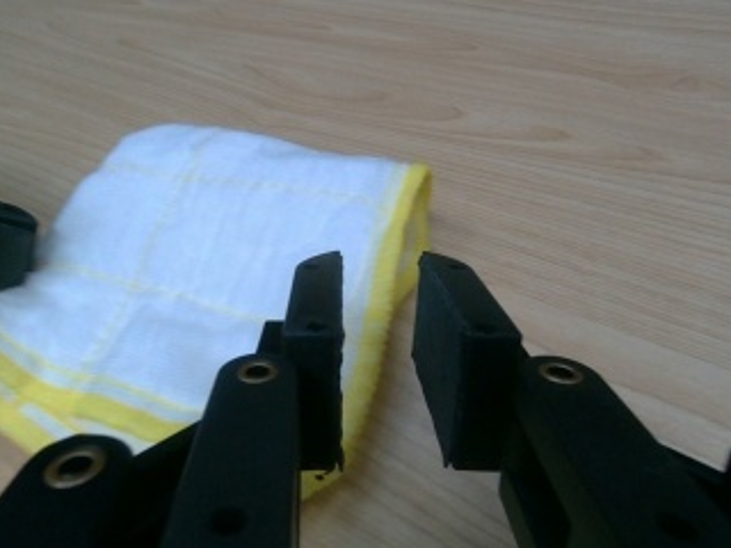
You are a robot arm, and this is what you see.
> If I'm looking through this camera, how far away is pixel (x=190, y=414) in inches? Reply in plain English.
It's roughly 4.9 inches from the lens.
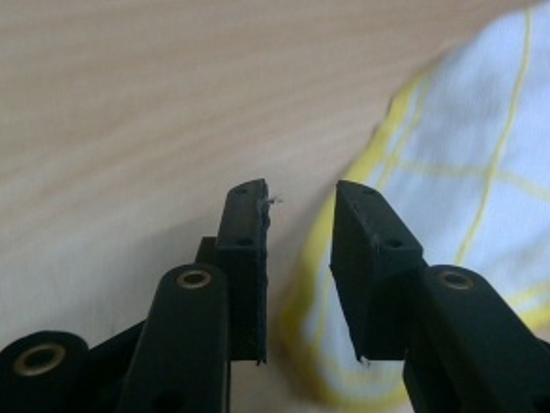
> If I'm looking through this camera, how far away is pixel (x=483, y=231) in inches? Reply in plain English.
It's roughly 6.1 inches from the lens.
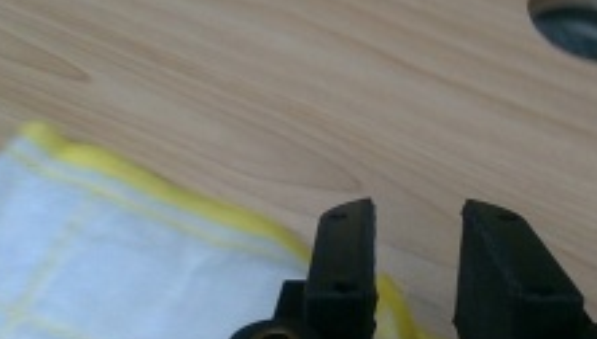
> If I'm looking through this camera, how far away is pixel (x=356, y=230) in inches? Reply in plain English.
It's roughly 3.5 inches from the lens.
